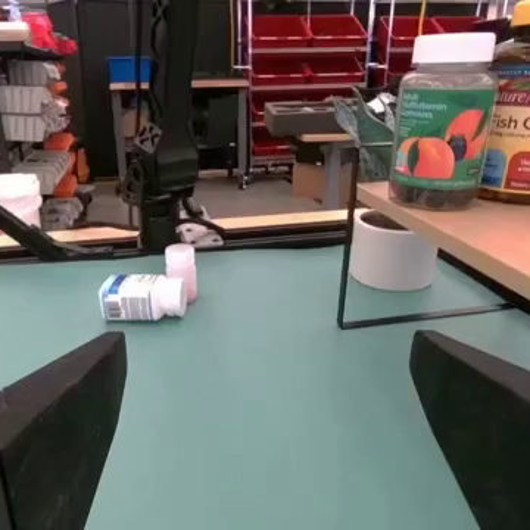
Query: left/right distance from the fingertips to the white bottle at (139,296)
Reply in plain English.
Result: The side offset from the fingertips to the white bottle at (139,296) works out to 3.7 inches to the left.
Query: The white bottle at (139,296) — how far ahead of the fingertips along the approach axis? Reply in plain English.
Result: Looking down the gripper's axis, the fingertips are behind the white bottle at (139,296) by 13.3 inches.
